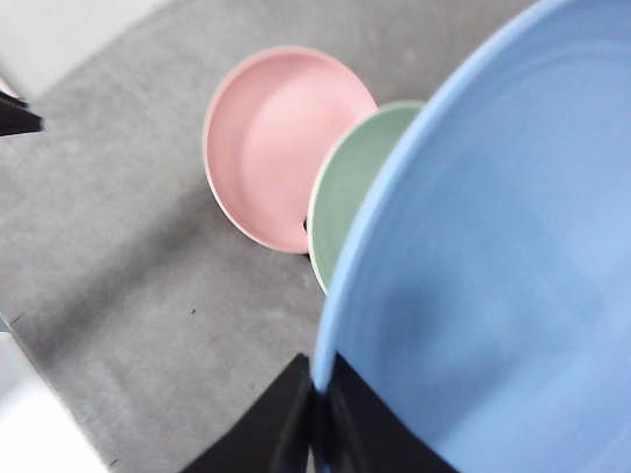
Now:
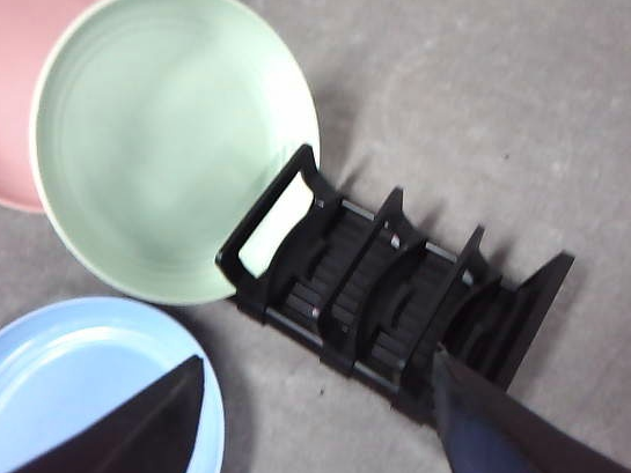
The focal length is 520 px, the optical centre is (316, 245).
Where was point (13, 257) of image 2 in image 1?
[245, 277]
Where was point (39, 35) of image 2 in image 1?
[293, 123]
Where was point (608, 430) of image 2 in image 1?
out of view
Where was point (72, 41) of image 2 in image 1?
[343, 146]
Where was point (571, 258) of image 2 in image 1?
out of view
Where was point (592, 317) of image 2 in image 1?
out of view
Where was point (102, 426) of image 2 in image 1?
on the gripper
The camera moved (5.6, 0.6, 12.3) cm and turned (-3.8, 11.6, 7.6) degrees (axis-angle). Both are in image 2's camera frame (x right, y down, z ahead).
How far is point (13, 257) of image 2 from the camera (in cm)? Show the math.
Match in image 1: (245, 277)
Lens distortion: small
Corrected for the turn = (245, 277) rotated by (3.8, -11.6, -7.6) degrees = (137, 260)
Disparity in x = 137 − 13 = 124 px
Pixels from centre = 137 − 316 = -179 px
Depth = (focal length × move right − pixels from centre × move ahead) ÷ disparity = (520 × 5.6 − (-179) × 12.3) ÷ 124 = (2912 − (-2201.7)) ÷ 124 = 5113.7 ÷ 124 = 41.2 cm
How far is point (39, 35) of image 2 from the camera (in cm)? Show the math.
Match in image 1: (293, 123)
Lens distortion: small
Corrected for the turn = (293, 123) rotated by (3.8, -11.6, -7.6) degrees = (164, 93)
Disparity in x = 164 − 39 = 125 px
Pixels from centre = 164 − 316 = -152 px
Depth = (focal length × move right − pixels from centre × move ahead) ÷ disparity = (520 × 5.6 − (-152) × 12.3) ÷ 125 = (2912 − (-1869.6)) ÷ 125 = 4781.6 ÷ 125 = 38.3 cm
